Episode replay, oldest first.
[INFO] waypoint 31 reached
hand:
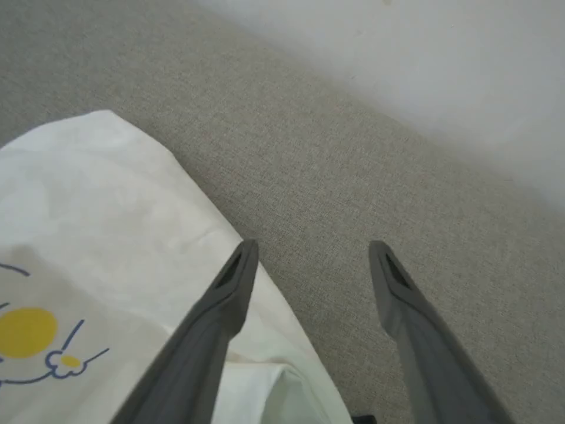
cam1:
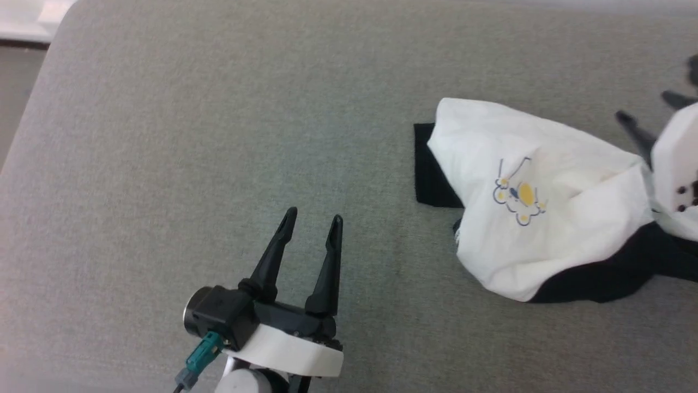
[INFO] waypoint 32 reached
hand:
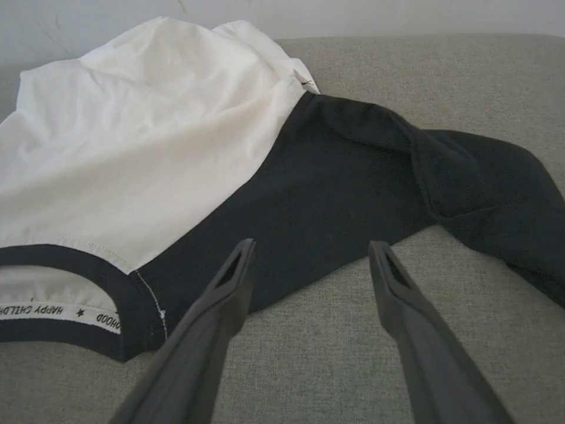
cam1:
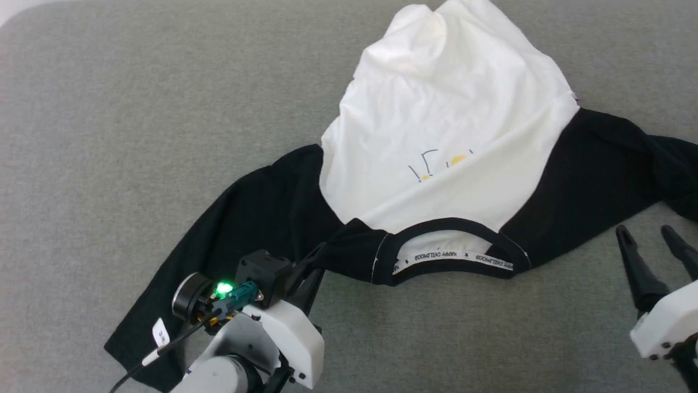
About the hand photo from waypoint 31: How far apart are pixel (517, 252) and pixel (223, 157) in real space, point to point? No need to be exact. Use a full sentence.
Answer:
The straight-line distance between pixel (517, 252) and pixel (223, 157) is 0.29 m.
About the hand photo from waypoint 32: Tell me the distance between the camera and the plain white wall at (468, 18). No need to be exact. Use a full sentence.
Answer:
The distance from the camera to the plain white wall at (468, 18) is 0.40 m.
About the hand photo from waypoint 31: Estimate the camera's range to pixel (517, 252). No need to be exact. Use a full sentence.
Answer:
In camera coordinates, pixel (517, 252) has a depth of 0.26 m.
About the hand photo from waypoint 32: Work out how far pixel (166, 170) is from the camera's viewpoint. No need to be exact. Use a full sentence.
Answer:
In camera coordinates, pixel (166, 170) has a depth of 0.23 m.
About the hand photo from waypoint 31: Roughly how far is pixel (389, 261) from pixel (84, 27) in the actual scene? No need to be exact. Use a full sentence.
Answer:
The segment joining pixel (389, 261) and pixel (84, 27) has a length of 0.36 m.
